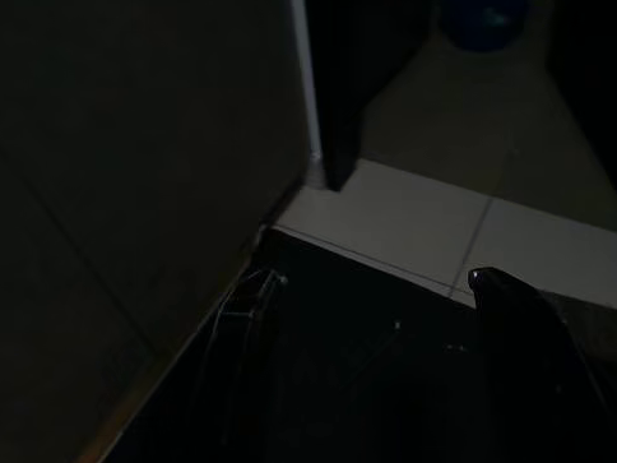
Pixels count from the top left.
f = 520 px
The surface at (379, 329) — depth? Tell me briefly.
Around 35.6 inches.
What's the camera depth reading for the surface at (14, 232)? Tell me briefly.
Roughly 22.0 inches.
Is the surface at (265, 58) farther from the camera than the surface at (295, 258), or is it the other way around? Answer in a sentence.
It's the surface at (295, 258).
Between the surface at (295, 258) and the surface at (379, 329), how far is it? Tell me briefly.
About 8.9 inches apart.
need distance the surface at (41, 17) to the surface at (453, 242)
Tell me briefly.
About 30.1 inches.
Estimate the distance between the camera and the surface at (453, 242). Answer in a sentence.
It's 39.4 inches away.
